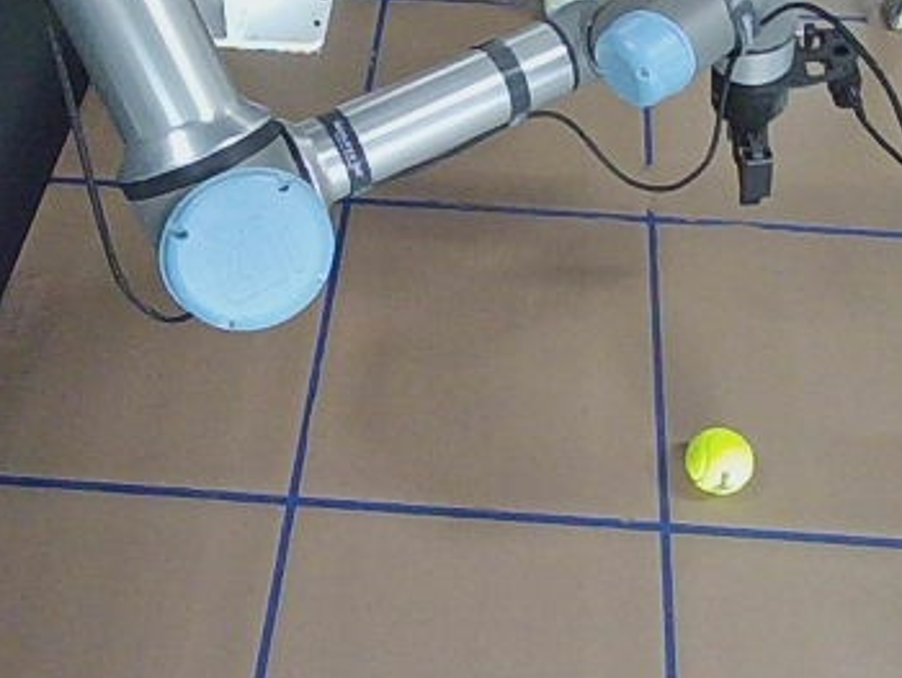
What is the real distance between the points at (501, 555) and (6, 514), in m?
0.53
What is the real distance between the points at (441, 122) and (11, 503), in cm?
63.2
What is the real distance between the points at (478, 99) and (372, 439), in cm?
42.7
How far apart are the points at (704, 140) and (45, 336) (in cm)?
88.5
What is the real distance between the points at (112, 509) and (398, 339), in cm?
36.0
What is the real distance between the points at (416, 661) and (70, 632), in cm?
34.4
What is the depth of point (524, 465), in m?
1.04
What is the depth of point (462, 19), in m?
1.45
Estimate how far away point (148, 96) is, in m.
0.62
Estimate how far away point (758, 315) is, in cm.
115.4
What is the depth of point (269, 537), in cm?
100.0
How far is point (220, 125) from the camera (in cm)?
63.3
